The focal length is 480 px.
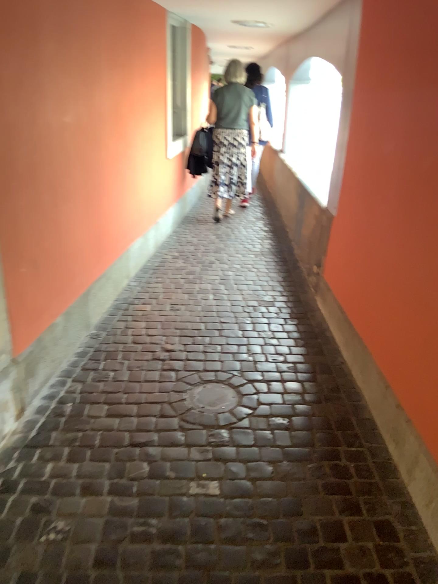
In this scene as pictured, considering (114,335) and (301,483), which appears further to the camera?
(114,335)

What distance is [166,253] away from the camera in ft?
14.1

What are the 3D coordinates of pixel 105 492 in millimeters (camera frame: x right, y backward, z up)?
(-426, -1819, -780)

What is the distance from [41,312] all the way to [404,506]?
5.86 feet

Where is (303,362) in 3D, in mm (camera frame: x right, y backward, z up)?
(477, -2701, -431)

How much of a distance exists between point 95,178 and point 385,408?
2.10 meters

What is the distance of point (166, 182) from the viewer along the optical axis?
15.9 feet

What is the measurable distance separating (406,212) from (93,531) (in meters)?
1.68

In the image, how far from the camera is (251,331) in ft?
9.91

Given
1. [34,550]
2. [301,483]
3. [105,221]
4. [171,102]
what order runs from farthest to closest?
[171,102] → [105,221] → [301,483] → [34,550]

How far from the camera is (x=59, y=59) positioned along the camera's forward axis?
2338 mm

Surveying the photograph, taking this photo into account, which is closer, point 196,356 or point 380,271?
point 380,271

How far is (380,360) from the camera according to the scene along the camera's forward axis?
84.7 inches

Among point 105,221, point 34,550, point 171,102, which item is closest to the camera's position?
point 34,550

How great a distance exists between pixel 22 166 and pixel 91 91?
3.03ft

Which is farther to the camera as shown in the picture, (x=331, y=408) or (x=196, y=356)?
(x=196, y=356)

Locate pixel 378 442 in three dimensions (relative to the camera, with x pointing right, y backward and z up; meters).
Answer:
(0.70, -2.10, -0.68)

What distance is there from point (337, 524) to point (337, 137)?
2.23 meters

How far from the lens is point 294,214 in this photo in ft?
14.5

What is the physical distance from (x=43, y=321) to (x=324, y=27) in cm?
282

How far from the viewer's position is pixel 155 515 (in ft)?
5.70

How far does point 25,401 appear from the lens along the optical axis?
223cm

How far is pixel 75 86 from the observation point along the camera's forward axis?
8.37 feet
